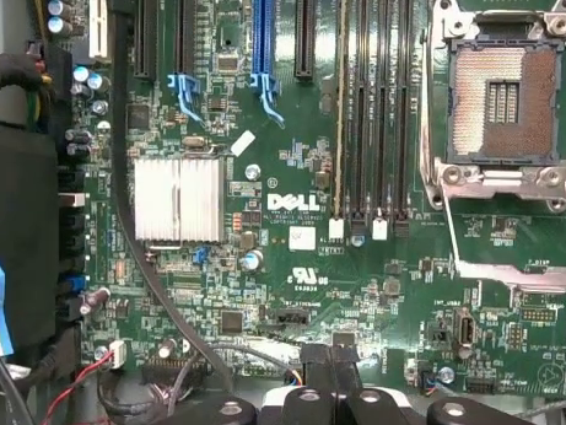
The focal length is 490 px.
Q1. From where the camera stands, is point (366,412) or point (237,155) closer?
A1. point (366,412)

Q2. What's the camera depth reading for point (427,133) (inches)? Number only.
A2. 9.2

Q3. what depth is point (467,220) at
(Unit: inches) Number only.
A3. 9.2

Q4. I'd like to know the distance between point (366,412) and point (496,261). (Unit: inches) Number only.
A4. 6.2

